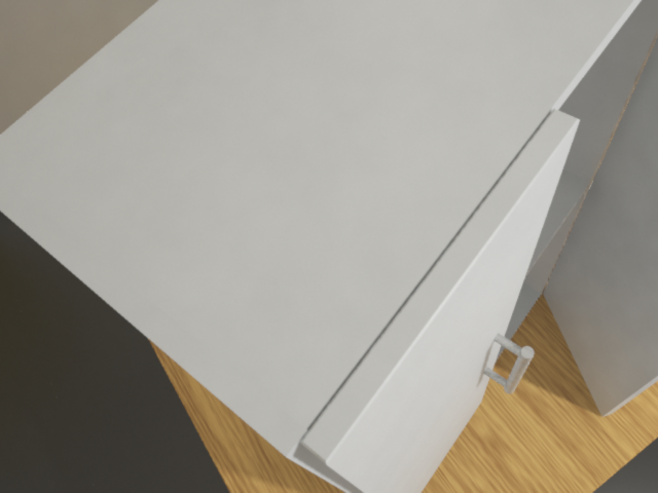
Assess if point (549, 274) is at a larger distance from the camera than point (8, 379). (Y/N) N
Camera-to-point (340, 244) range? about 10.4 in
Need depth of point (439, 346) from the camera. about 11.4 in
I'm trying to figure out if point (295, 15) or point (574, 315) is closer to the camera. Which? point (295, 15)
